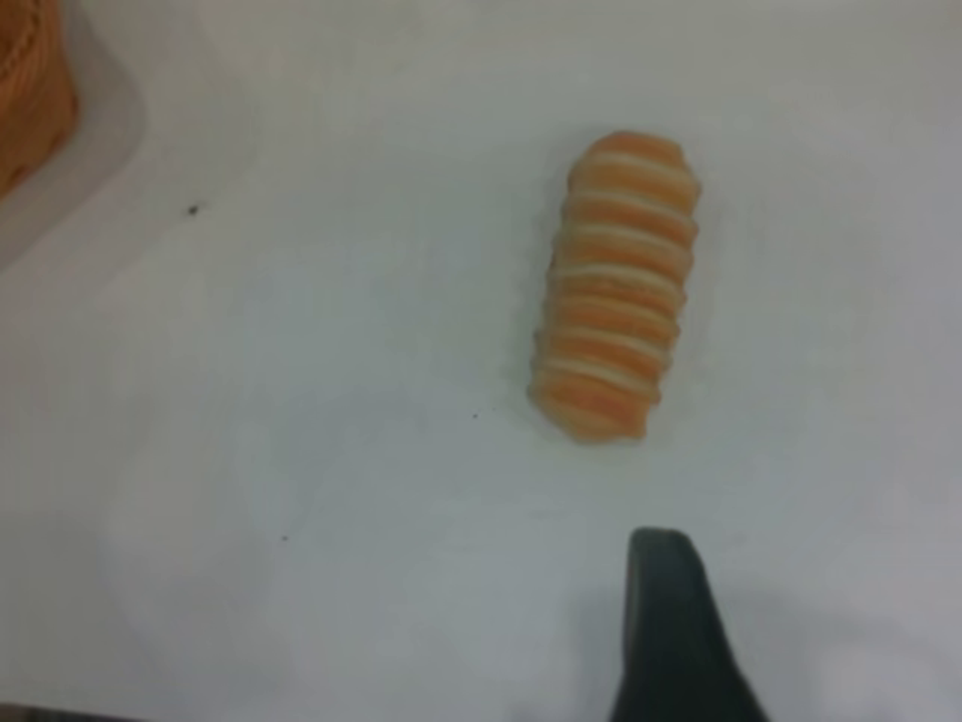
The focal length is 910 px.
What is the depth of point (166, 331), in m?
0.446
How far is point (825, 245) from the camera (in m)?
0.440
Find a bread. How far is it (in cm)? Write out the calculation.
Location: (617, 286)
Endpoints: (585, 441), (646, 134)
Size in pixels = sqrt((646 - 585)^2 + (441 - 134)^2) = 313 px
Actual size ≈ 14.4 cm
Distance from the camera = focal length * actual size / size in pixels = 910 * 14.4 / 313 = 41.9 cm
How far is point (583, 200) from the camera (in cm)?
41.3
